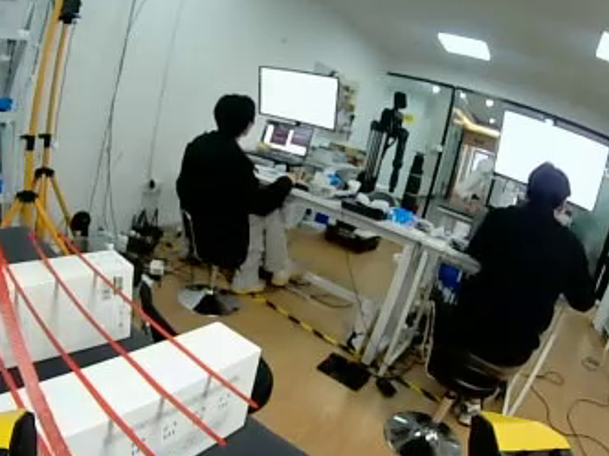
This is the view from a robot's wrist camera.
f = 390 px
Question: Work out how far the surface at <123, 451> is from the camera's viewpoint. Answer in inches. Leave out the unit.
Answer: 9.3

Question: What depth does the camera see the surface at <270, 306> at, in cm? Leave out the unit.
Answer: 235.5

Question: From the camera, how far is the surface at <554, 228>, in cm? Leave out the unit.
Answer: 122.4

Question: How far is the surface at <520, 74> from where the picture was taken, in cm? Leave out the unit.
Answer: 418.4

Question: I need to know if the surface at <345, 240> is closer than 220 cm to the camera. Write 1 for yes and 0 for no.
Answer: 0

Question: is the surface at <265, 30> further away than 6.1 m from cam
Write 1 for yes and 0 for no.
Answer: 0

